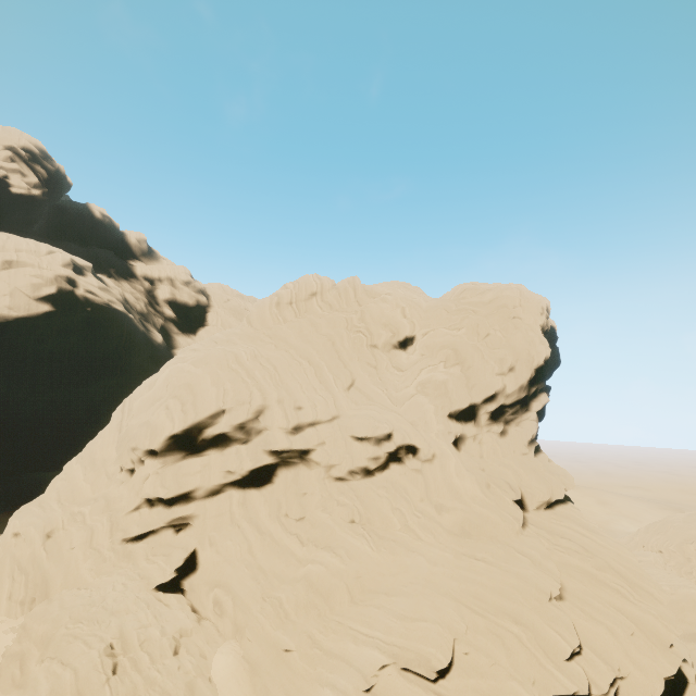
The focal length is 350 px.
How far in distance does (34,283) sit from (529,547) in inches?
2740

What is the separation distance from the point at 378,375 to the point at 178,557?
2201 centimetres

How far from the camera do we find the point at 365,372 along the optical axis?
35.0 m

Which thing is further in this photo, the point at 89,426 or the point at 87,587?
the point at 89,426

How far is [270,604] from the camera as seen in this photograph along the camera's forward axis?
22047 millimetres

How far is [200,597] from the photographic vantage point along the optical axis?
24312 mm

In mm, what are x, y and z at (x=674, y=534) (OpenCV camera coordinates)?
(55463, 31654, 59062)

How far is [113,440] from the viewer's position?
33.9 m

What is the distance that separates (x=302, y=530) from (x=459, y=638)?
489 inches

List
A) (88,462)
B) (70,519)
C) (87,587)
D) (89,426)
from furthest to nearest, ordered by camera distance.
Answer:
(89,426), (88,462), (70,519), (87,587)

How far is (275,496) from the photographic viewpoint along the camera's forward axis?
92.0 feet

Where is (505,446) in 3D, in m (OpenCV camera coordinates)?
(13.63, 8.54, 30.19)

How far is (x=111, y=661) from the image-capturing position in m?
18.0

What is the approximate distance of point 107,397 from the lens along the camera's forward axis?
208 feet

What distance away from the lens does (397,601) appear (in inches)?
822

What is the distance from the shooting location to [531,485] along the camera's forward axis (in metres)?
28.0

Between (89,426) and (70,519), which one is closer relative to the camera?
(70,519)

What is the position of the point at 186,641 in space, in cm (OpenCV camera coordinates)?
(-954, 1730, 2055)

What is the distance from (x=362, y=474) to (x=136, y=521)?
733 inches

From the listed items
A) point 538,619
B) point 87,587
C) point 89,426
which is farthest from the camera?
point 89,426

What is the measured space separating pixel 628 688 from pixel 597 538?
884 centimetres

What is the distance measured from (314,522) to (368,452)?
665cm

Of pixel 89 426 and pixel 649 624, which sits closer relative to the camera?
pixel 649 624
